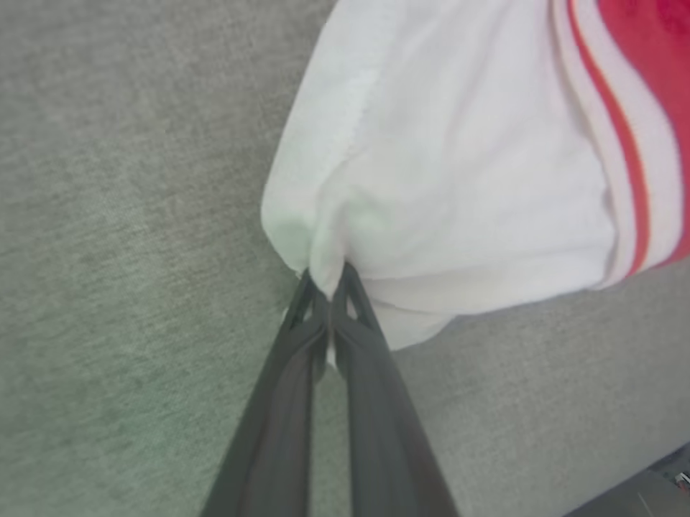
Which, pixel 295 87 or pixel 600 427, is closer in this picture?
pixel 295 87

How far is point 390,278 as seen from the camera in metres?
0.097

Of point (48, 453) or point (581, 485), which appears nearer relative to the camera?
point (48, 453)

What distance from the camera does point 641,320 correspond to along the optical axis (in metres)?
0.118

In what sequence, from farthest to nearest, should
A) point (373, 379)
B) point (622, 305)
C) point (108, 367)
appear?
point (622, 305) → point (108, 367) → point (373, 379)

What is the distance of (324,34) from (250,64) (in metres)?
0.019

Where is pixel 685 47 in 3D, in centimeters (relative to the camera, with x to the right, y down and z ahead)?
(10.4, -6.5, 9.8)

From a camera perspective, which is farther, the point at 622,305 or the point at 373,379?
the point at 622,305

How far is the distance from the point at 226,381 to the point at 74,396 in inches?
1.52

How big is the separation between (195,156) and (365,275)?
52 mm

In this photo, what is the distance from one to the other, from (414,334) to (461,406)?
0.031 m

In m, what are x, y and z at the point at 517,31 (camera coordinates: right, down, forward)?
(0.046, -0.061, 0.090)

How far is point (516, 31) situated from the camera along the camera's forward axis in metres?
0.090

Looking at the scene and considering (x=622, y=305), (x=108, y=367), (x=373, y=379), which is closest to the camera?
(x=373, y=379)

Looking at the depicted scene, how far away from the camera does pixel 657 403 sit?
12.7cm

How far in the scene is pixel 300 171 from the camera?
8.7 cm

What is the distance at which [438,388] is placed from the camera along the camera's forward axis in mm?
110

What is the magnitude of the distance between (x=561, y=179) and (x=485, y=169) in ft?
0.081

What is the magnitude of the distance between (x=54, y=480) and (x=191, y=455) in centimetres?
3.7

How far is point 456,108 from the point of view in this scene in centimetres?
8.9

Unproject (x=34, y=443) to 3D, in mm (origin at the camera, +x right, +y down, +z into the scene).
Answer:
(-83, 50, 91)

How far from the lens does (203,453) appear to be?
9.9cm

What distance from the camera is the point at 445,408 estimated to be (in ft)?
0.366
